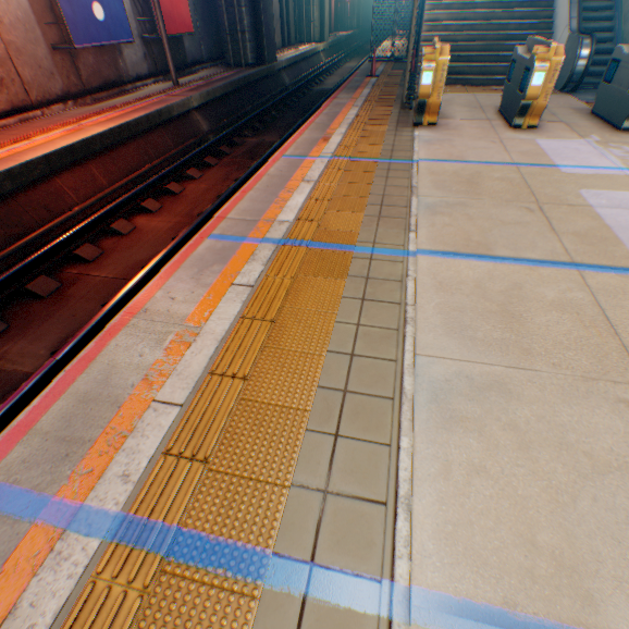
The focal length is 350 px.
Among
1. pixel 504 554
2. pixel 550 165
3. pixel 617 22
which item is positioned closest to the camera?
pixel 504 554

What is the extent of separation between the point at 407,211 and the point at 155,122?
8648 millimetres

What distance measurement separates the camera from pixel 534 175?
527 cm

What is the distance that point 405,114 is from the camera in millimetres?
8612

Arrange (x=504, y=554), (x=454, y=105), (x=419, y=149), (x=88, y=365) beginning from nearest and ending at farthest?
(x=504, y=554), (x=88, y=365), (x=419, y=149), (x=454, y=105)

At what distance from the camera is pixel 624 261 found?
3.46m

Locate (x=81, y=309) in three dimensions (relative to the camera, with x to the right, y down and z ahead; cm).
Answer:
(-343, -7, 513)

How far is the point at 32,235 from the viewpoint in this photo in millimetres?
6366

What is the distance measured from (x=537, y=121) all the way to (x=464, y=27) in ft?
23.4

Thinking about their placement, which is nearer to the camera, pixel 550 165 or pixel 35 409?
pixel 35 409

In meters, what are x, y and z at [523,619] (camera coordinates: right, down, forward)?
(0.88, 1.29, 1.44)

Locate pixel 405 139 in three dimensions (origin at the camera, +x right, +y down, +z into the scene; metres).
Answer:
(1.81, -3.47, 6.98)

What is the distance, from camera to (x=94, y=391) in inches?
96.9

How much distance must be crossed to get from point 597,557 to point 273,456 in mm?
1653

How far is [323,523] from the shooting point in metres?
1.77

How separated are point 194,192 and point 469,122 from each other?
256 inches

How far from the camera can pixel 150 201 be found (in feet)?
25.3

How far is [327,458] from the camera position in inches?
79.9

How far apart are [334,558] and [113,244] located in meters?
6.76

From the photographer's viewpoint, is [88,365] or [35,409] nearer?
[35,409]

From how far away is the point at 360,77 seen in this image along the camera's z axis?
13492 millimetres

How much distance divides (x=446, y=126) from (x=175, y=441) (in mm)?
8140
